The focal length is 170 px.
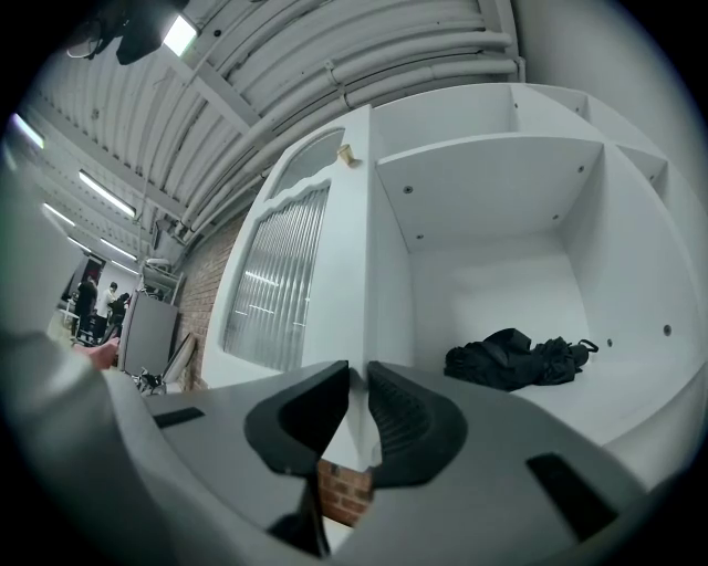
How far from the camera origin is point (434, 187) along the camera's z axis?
226mm

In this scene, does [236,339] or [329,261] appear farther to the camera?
[236,339]

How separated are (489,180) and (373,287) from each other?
25.5cm

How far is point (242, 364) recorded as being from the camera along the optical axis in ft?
0.537

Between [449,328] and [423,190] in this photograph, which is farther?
[449,328]

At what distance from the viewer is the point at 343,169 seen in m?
0.194

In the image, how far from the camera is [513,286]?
0.854ft

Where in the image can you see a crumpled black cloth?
(516,359)

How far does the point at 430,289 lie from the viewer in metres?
0.338

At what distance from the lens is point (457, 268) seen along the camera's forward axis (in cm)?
32.7

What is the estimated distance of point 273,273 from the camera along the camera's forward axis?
209 mm

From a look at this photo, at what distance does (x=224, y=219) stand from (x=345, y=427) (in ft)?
7.862

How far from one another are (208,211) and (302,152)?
70.86 inches

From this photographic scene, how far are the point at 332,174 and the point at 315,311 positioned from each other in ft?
0.627

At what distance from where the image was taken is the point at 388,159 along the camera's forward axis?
19.8 centimetres

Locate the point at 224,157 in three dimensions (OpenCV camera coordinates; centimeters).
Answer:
(-102.9, -94.4, 90.2)

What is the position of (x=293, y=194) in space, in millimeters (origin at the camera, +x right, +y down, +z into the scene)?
(-105, -141, 245)
